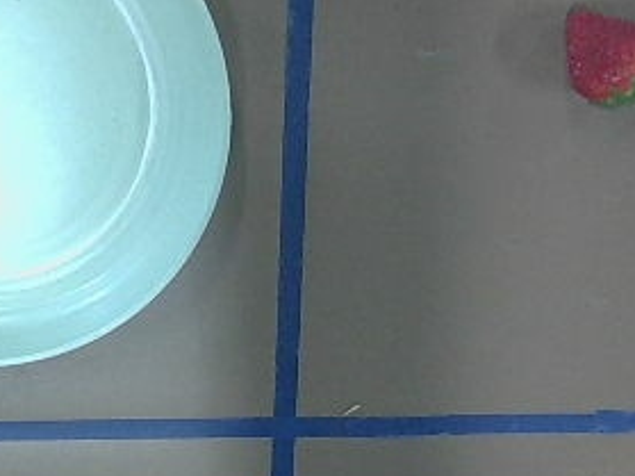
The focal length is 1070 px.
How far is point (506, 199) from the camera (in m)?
0.433
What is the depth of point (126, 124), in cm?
41.0
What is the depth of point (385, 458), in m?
0.475
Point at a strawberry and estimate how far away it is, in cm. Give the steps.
Position in the image: (608, 48)
Edges: (595, 103), (620, 18)
Size in pixels = sqrt((620 - 595)^2 + (103 - 18)^2) = 89 px
Real size: about 3.2 cm
Distance from the camera = focal length * real size / size in pixels = 1070 * 3.2 / 89 = 38.5 cm
